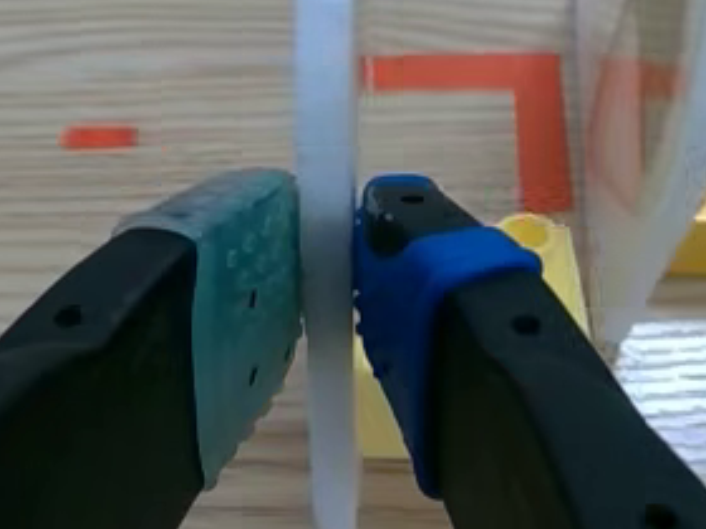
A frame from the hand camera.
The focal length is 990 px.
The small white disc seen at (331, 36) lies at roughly 10 cm from the camera.
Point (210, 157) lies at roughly 20 cm from the camera.
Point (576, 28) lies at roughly 21 cm from the camera.
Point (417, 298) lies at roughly 10 cm from the camera.
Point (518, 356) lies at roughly 8 cm from the camera.
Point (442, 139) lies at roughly 20 cm from the camera.
